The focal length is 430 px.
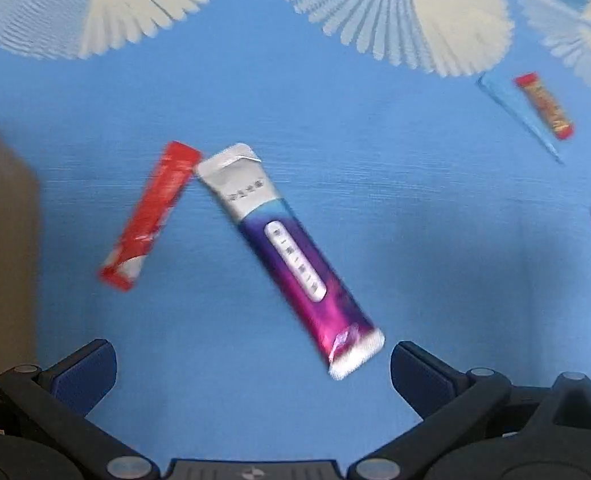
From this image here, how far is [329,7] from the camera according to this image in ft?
1.07

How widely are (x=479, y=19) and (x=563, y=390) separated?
15.52 inches

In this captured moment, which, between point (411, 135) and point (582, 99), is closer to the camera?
point (411, 135)

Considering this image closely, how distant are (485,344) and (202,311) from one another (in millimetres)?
190

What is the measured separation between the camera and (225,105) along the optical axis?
0.29 m

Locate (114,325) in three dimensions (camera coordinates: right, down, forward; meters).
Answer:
(-0.108, 0.052, 0.234)

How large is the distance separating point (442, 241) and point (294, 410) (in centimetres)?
14.9

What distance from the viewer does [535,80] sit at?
344mm

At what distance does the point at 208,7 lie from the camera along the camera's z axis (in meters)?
0.31

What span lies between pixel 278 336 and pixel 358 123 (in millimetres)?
159

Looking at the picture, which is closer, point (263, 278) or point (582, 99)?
point (263, 278)

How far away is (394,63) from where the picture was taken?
1.047 feet

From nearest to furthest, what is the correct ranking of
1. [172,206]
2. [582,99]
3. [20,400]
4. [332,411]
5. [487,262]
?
[20,400]
[332,411]
[172,206]
[487,262]
[582,99]

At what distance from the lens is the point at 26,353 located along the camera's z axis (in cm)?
21.0

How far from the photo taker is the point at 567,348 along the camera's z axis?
0.902 feet

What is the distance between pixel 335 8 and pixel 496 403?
1.113ft

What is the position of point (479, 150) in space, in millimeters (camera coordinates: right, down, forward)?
(147, -70, 309)

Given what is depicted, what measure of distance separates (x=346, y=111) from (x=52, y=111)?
0.22m

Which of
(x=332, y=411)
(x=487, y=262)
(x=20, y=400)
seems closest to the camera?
(x=20, y=400)

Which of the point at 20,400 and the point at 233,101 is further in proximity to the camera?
the point at 233,101

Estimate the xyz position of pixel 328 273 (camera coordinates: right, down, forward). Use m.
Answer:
(0.020, 0.020, 0.257)

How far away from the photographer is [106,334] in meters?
0.23

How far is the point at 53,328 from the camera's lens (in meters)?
0.23
